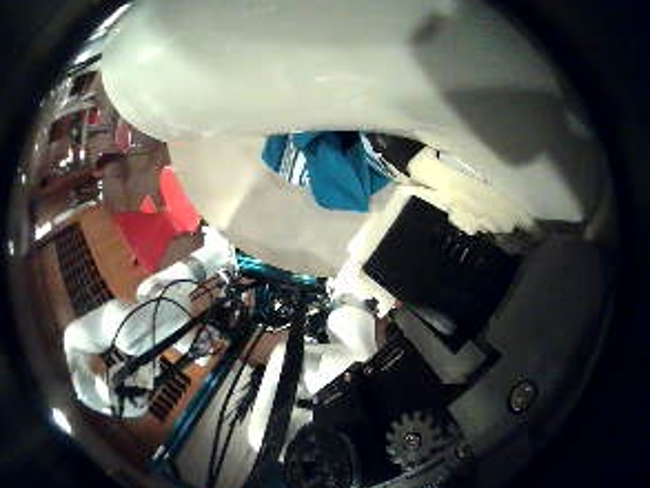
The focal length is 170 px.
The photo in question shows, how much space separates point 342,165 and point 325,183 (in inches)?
1.97

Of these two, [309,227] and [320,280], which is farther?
[320,280]

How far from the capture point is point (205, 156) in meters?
0.336

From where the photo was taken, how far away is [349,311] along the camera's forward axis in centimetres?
30.1

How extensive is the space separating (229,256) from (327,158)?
461 millimetres

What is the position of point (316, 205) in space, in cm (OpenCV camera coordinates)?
(-1.8, -8.0, 33.9)

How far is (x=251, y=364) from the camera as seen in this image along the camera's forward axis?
2.626m

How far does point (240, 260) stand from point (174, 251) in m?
1.870

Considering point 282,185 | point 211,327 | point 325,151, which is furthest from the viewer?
point 211,327

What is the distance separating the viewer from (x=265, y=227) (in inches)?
15.13

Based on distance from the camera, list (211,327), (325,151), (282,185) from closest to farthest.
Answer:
(325,151) → (282,185) → (211,327)

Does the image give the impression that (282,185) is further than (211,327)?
No

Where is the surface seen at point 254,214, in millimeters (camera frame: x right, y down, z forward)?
(-168, -72, 377)

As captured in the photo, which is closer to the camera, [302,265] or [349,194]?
[349,194]

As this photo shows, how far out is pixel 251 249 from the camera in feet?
1.378

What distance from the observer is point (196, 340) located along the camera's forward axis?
0.270 meters

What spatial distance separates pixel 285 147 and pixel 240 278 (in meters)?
0.504

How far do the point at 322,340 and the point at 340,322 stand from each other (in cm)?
44.7

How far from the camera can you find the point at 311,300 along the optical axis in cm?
56.3

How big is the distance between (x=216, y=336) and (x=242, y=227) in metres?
0.408

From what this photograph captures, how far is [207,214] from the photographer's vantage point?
1.326 feet

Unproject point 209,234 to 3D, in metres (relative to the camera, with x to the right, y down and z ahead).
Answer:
(-0.411, -0.036, 0.523)

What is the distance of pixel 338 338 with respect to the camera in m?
0.267
